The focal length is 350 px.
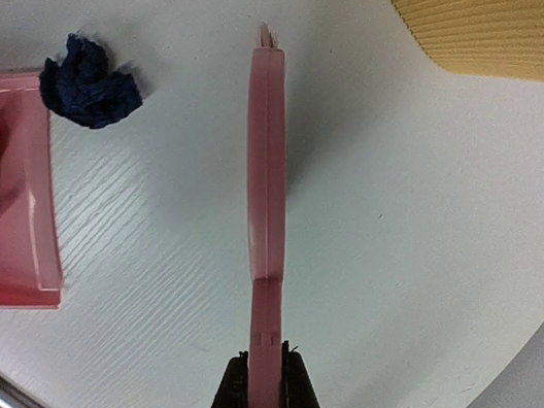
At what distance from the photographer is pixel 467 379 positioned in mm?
363

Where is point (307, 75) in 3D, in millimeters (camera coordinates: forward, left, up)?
(210, -22, 80)

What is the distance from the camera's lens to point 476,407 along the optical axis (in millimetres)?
401

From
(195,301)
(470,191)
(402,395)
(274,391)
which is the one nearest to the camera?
(274,391)

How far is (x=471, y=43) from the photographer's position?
178 millimetres

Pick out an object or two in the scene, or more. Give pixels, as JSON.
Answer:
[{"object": "pink brush", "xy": [267, 180]}]

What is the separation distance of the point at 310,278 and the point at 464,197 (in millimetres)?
151

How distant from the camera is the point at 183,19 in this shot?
181mm

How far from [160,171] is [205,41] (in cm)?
8.1

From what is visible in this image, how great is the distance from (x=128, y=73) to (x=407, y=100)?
0.187 m

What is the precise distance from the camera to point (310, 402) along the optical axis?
7.0 cm

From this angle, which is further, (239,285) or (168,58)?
(239,285)

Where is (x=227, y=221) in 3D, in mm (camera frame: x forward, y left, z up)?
(221, 28, -11)

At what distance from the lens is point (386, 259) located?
0.872 ft

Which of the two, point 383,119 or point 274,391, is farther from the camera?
point 383,119

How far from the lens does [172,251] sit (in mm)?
217

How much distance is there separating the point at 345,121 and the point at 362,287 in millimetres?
129

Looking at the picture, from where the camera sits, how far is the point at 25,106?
16.7 cm
